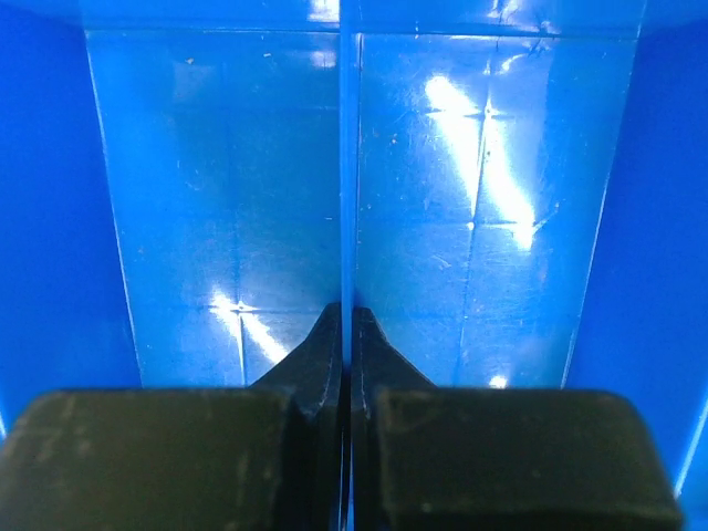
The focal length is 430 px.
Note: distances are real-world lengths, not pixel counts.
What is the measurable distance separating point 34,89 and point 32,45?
0.01m

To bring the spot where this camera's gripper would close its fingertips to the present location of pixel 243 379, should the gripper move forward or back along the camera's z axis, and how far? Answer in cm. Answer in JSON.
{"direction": "forward", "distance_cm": 2.9}

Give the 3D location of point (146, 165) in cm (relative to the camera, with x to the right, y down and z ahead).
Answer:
(-7.0, -3.3, 14.4)

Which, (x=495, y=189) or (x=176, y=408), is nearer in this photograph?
(x=176, y=408)

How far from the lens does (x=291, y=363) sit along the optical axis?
92 millimetres

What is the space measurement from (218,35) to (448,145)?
0.259 ft

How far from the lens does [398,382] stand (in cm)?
8.1

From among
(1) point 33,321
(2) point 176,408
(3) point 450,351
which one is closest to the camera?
(2) point 176,408

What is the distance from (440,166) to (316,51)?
5.3cm

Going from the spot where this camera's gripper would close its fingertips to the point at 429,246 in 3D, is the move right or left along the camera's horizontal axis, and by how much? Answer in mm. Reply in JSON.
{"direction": "right", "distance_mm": 29}

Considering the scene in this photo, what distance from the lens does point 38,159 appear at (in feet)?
0.40

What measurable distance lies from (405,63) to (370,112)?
0.058 feet

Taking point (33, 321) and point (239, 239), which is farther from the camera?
point (239, 239)

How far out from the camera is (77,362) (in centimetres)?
14.4

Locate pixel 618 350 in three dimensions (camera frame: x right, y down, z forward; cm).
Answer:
(9.0, 2.9, 14.7)

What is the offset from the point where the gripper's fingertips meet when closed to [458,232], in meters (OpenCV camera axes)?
(0.039, -0.029, 0.002)

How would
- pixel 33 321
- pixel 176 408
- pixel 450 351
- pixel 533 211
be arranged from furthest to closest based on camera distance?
1. pixel 450 351
2. pixel 533 211
3. pixel 33 321
4. pixel 176 408

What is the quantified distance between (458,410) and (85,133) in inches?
5.82

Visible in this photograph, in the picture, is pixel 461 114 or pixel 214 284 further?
pixel 214 284

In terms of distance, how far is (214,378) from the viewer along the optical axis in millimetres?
178

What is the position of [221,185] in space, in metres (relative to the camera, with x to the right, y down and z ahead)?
(-0.045, -0.027, 0.146)

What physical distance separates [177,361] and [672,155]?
183mm

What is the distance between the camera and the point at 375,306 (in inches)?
6.40

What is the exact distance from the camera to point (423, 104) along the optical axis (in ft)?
0.45

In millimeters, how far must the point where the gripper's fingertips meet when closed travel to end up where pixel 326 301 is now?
14

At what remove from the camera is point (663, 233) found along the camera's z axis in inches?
4.97

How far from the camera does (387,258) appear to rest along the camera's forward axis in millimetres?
154
